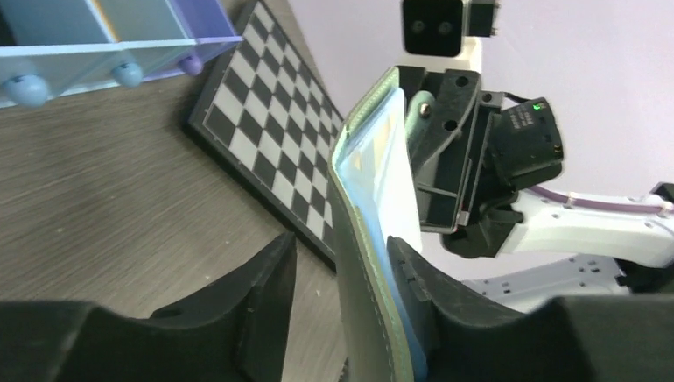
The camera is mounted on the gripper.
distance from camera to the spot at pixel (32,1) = 23.1 centimeters.
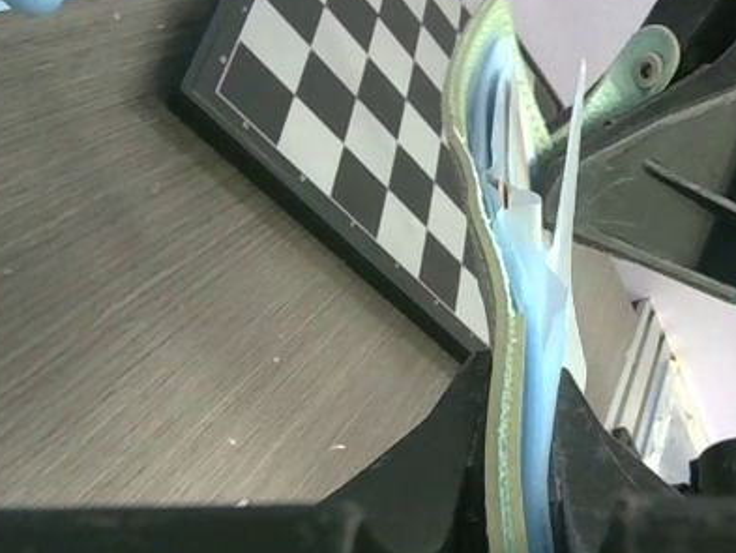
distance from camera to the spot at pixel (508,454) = 8.8 centimeters.
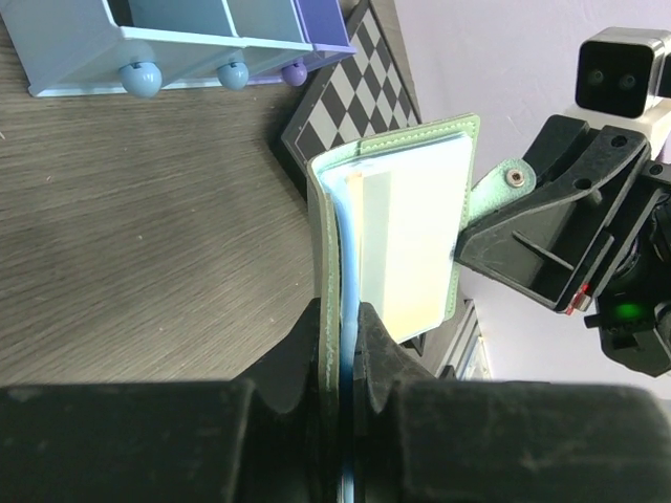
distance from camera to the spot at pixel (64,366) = 21.1 centimeters.
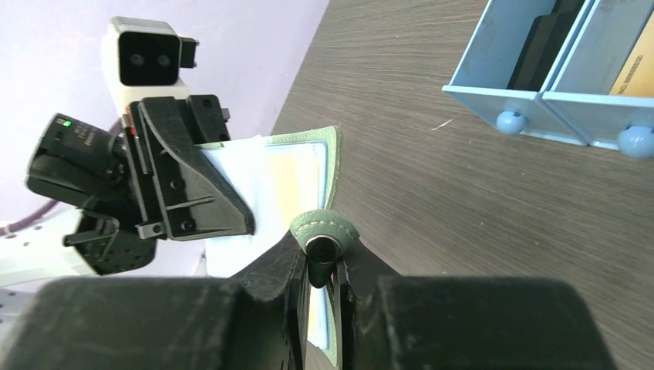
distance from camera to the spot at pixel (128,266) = 33.1 centimeters.
